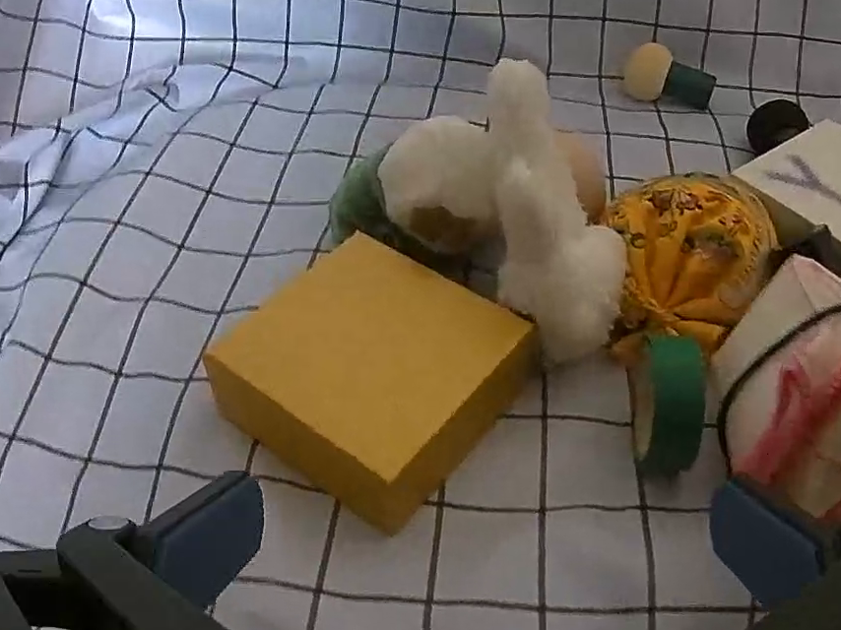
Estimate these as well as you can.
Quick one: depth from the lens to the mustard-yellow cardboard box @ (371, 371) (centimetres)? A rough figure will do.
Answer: Approximately 24 centimetres
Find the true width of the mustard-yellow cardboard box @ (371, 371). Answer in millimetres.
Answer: Approximately 89 millimetres
